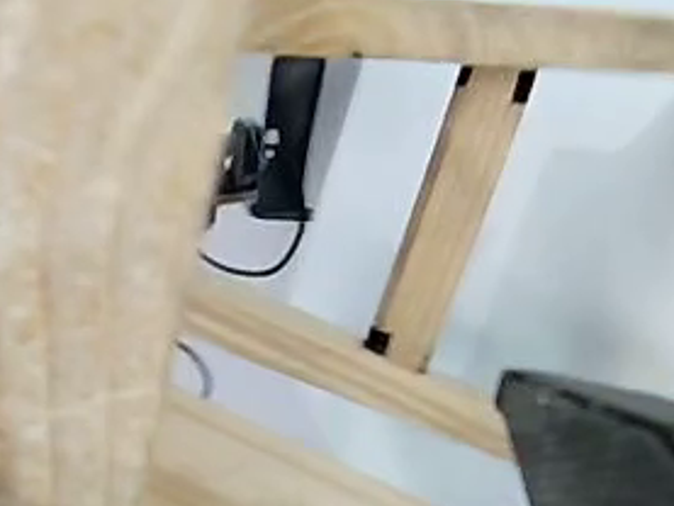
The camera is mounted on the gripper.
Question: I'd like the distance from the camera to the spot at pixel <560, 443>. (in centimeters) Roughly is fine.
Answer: About 9 cm.

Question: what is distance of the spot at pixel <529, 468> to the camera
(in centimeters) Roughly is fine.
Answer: The camera is 10 cm from the spot at pixel <529, 468>.

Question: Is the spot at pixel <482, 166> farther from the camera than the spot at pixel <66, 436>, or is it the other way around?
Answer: That's the spot at pixel <482, 166>.

